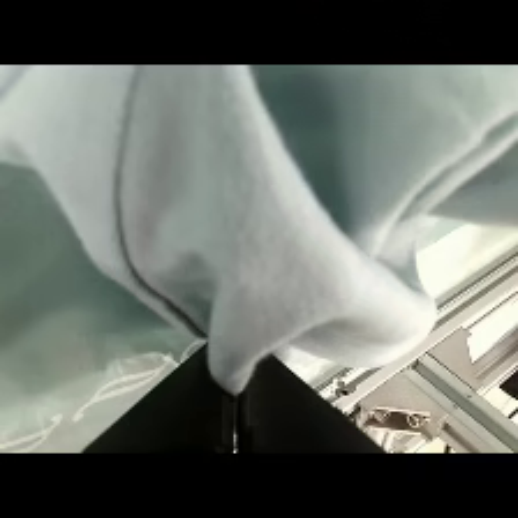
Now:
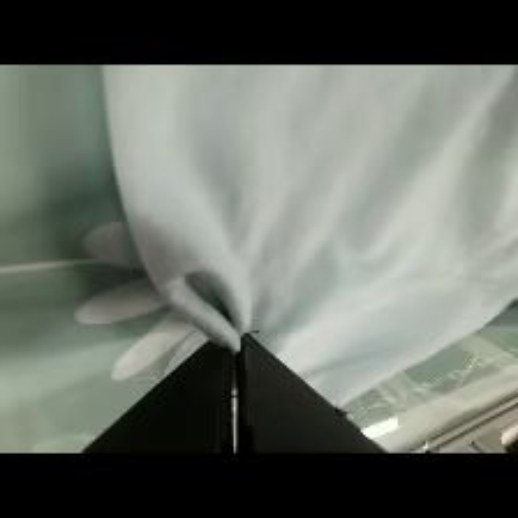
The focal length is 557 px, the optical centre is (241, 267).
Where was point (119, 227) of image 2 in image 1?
out of view
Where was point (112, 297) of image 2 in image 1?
out of view
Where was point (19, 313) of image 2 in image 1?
out of view
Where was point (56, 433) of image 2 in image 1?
out of view
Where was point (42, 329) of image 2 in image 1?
out of view
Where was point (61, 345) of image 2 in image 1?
out of view
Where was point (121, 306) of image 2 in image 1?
out of view
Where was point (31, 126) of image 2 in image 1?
out of view
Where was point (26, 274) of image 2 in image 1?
out of view
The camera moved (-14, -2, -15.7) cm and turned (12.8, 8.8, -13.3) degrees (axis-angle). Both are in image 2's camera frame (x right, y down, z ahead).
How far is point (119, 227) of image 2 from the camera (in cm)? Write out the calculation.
Match in image 1: out of view, so can't triangulate
Depth ≈ 12.9 cm
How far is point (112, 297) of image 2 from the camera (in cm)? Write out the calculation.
Match in image 1: out of view, so can't triangulate
Depth ≈ 14.1 cm
